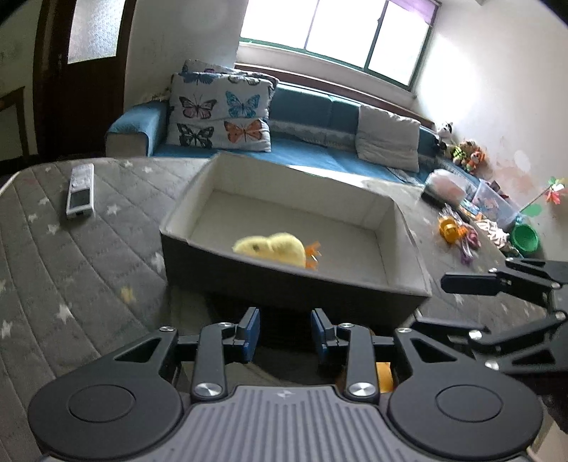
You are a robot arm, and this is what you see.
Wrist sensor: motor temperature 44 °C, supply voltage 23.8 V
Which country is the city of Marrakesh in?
Marrakesh is in Morocco.
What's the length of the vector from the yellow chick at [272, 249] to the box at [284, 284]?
37 millimetres
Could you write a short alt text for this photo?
A robot gripper reaches towards an open box holding a soft toy, with a cushioned seat by a window behind it.
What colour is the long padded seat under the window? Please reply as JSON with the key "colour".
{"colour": "blue"}
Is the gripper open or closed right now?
It's open.
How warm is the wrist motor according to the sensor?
The wrist motor is at 44 °C.
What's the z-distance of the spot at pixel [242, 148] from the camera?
1411 millimetres
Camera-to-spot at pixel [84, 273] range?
237 millimetres
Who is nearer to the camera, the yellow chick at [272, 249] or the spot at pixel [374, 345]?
The spot at pixel [374, 345]
